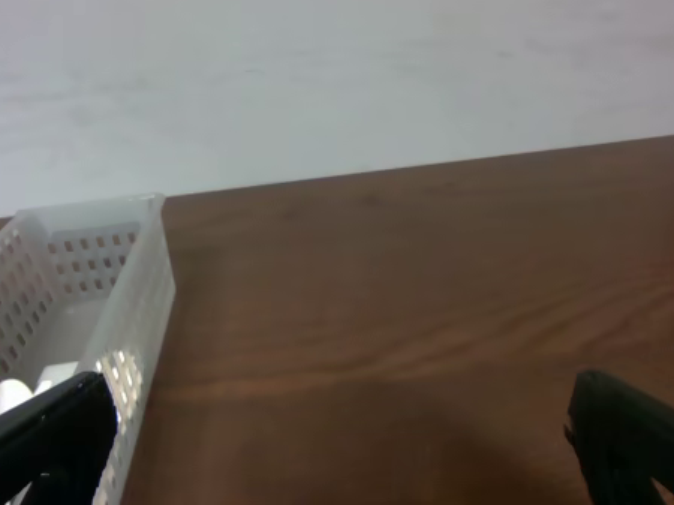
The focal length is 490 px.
<question>I need the distance from the fingertips to the white basket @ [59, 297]. (in inches) Answer in JSON.</question>
<answer>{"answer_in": 16.0}</answer>
